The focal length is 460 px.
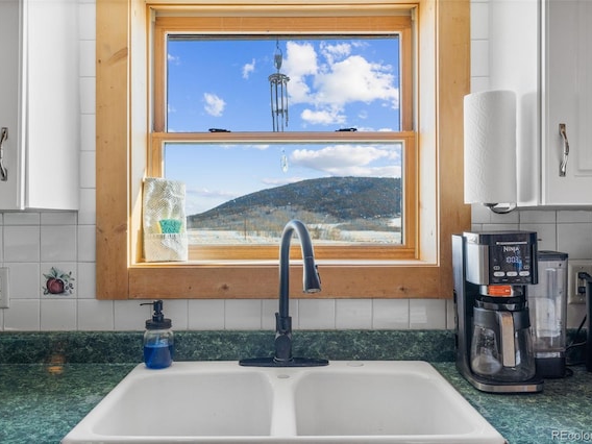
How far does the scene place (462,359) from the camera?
127 centimetres

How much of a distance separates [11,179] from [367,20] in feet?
4.16

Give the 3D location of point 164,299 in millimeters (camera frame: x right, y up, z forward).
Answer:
(-413, -243, 1425)

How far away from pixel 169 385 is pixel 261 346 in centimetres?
29

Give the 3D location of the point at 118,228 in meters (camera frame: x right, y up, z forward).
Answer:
(-0.55, -0.02, 1.42)

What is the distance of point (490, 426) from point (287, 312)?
575 millimetres

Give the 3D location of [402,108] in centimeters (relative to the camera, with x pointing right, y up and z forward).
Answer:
(39, 41, 168)

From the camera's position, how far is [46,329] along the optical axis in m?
1.43

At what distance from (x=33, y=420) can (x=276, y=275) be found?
2.38 feet

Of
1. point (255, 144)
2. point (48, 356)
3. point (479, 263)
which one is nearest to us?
point (479, 263)

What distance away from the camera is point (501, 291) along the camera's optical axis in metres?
1.15

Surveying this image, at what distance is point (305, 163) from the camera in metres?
1.67

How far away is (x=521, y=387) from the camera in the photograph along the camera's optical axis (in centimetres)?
115

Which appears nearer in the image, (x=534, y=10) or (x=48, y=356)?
(x=534, y=10)

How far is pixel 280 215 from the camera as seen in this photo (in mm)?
1672

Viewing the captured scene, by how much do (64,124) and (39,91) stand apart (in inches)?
5.7

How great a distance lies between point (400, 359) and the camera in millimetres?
1417

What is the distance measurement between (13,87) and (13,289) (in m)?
0.66

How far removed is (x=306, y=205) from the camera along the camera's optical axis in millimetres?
1678

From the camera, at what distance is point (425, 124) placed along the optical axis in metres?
1.55

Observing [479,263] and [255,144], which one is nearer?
[479,263]

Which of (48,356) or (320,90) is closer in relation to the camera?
(48,356)

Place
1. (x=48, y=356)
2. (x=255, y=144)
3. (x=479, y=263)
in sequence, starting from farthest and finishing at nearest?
(x=255, y=144) → (x=48, y=356) → (x=479, y=263)
